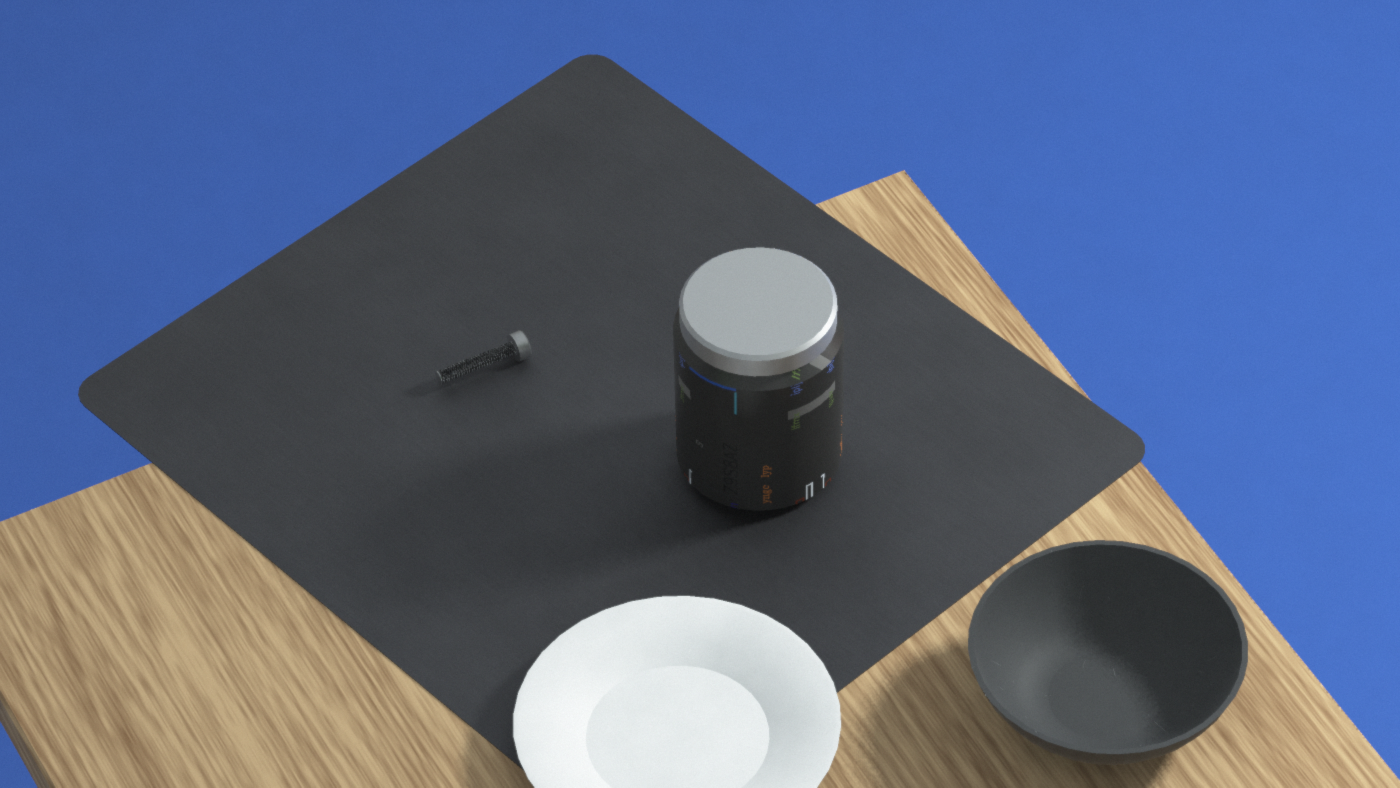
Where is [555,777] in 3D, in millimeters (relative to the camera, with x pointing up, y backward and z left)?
(-185, -2371, 70)

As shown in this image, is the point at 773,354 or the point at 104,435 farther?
the point at 104,435

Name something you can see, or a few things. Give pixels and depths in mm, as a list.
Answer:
- plate (677, 701): 2415 mm
- jar (758, 379): 2432 mm

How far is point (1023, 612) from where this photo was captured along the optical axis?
2427 millimetres

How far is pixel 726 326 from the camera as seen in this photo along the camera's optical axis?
7.990 feet

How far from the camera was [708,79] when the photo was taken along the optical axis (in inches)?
142.19

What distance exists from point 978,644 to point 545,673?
0.699 feet

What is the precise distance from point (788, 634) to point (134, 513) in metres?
0.348

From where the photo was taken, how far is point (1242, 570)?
3.277 m

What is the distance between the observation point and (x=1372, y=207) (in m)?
3.510

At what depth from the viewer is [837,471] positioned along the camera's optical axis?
2.523 metres

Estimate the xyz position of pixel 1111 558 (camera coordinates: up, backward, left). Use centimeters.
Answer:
(-8.2, -243.3, -20.4)

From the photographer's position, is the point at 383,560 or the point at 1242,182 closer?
the point at 383,560

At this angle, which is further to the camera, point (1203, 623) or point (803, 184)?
point (803, 184)

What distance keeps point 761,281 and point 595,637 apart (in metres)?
0.197

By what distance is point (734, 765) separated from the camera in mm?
2386

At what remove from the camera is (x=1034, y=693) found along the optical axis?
2.415 metres

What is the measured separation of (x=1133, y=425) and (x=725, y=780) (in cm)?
104.2
